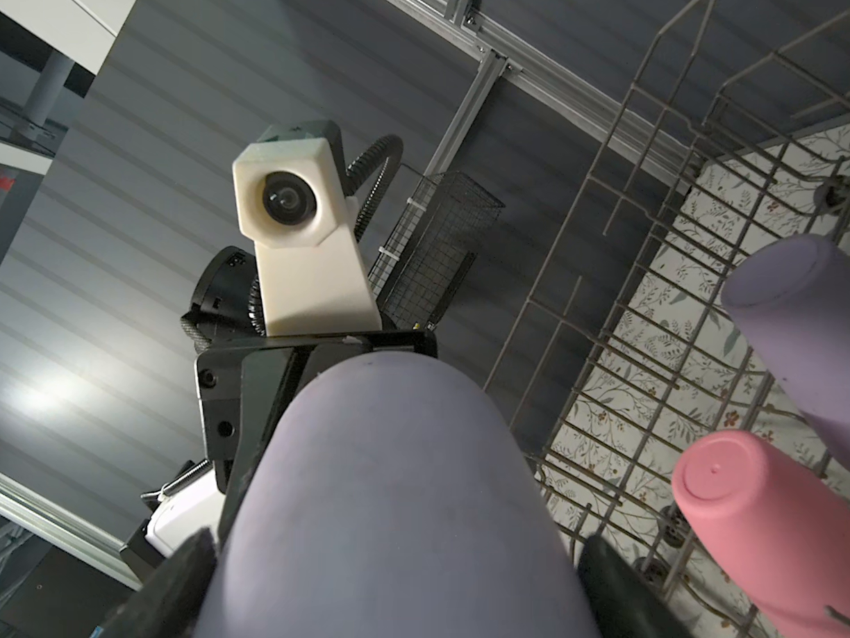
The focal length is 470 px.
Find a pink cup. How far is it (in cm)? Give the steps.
Location: (776, 527)
Endpoints: (744, 590), (839, 497)
Apparent span = √((839 - 744)² + (590 - 497)²) = 133 px
Actual span ≈ 6.9 cm
Distance from the camera = focal length · actual span / apparent span = 470 · 6.9 / 133 = 24.4 cm
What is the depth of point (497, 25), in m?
0.759
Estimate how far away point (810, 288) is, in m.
0.245
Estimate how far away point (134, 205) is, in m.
0.781
